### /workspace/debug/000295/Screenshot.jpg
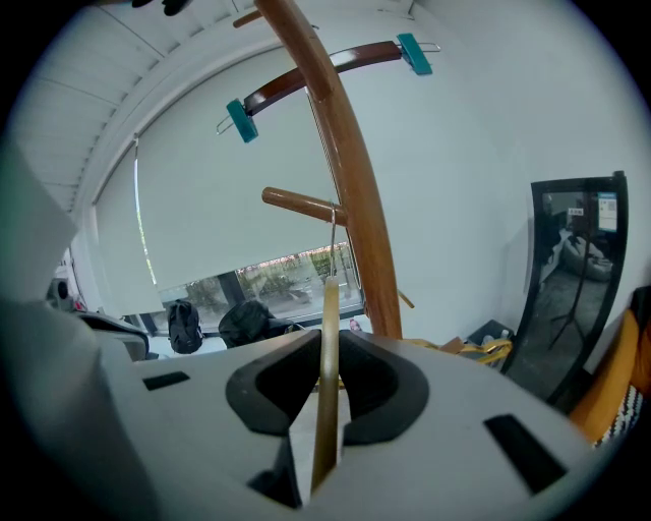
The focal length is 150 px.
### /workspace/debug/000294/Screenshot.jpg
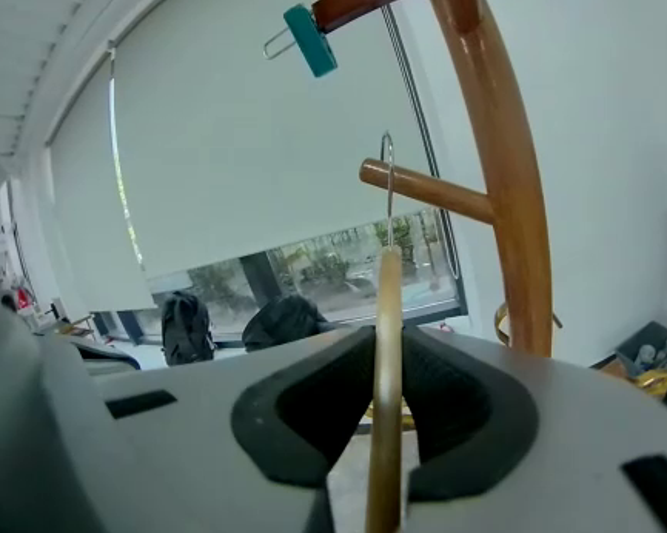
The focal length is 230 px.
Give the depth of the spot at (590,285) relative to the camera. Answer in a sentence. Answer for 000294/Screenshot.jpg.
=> That's 50.3 centimetres.
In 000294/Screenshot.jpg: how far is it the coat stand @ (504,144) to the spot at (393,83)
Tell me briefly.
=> Best guess: 81.2 centimetres.
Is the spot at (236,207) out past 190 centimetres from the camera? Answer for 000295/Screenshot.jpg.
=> no
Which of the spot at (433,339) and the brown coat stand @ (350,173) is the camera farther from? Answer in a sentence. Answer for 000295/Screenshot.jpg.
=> The spot at (433,339), it's more distant.
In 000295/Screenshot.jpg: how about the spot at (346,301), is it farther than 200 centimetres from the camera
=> no
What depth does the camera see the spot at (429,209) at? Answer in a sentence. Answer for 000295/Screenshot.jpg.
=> I'd say 59.7 centimetres.
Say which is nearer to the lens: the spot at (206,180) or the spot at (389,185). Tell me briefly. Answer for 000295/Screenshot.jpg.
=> the spot at (389,185)
